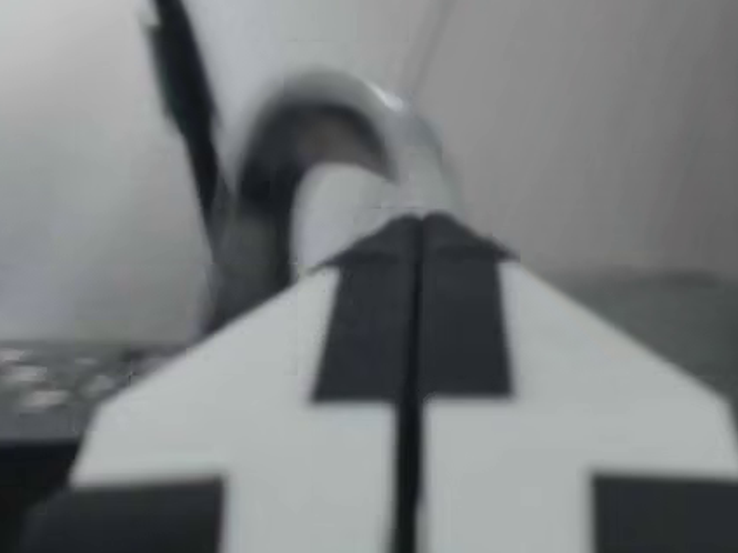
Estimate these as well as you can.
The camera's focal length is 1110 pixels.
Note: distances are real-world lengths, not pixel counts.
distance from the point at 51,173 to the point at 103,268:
8 cm
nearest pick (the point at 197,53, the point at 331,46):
The point at 331,46
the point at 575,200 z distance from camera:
48 cm
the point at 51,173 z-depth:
82 cm
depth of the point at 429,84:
57 cm
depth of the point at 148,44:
79 cm
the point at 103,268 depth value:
85 cm
